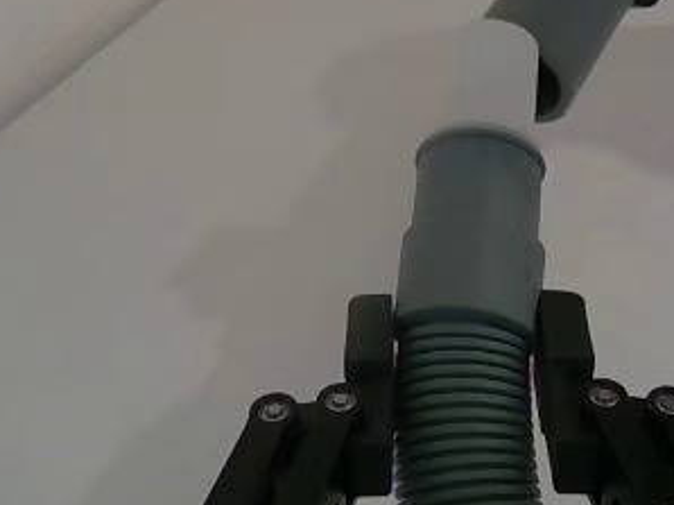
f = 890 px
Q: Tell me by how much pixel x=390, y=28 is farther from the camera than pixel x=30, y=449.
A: 15.4 centimetres.
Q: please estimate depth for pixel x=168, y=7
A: 44.2 centimetres.
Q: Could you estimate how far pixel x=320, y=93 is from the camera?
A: 39.3 centimetres.
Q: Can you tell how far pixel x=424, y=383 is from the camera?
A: 15.6 centimetres.
